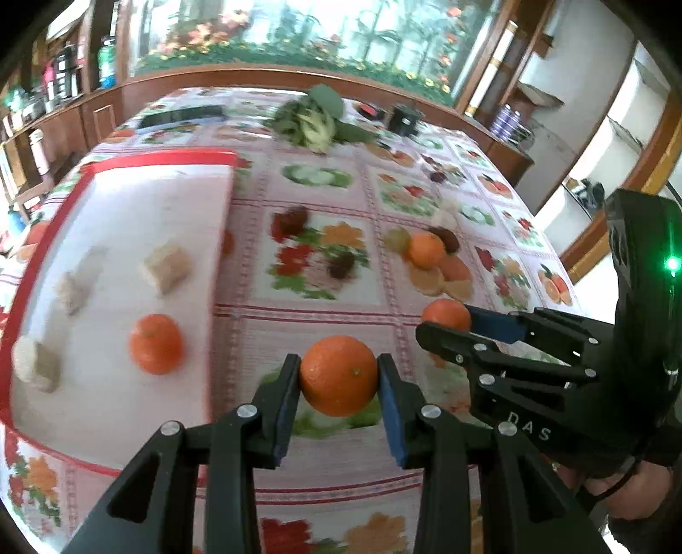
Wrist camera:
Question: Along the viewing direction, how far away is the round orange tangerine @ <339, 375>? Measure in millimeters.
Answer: 100 mm.

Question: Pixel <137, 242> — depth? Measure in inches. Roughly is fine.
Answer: 7 in.

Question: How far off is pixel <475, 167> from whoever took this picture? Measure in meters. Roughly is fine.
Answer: 0.46 m.

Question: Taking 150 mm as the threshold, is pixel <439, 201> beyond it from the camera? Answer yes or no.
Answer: Yes.

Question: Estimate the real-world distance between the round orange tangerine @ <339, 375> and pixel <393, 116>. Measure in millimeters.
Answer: 542 mm.

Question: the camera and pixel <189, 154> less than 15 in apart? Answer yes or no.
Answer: Yes.

